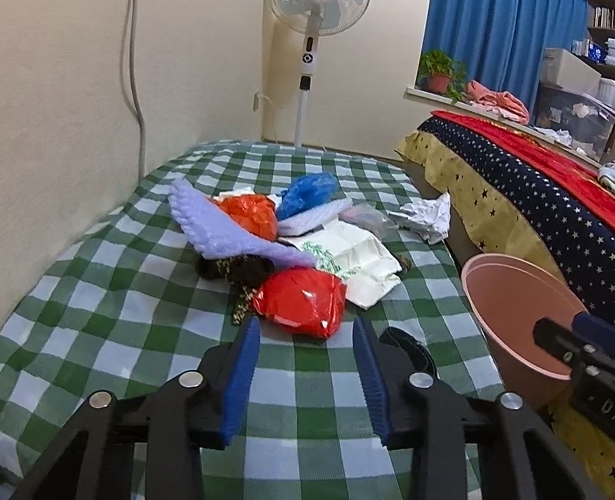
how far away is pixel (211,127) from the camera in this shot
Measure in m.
0.769 metres, roughly.
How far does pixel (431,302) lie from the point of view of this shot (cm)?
About 30.2 centimetres from the camera.
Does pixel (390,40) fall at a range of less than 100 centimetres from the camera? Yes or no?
No
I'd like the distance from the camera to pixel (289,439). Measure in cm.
Pixel (289,439) sits about 17.5 centimetres away.
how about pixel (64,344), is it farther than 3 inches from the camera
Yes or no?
Yes
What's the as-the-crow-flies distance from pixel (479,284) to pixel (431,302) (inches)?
Roughly 7.4 inches.
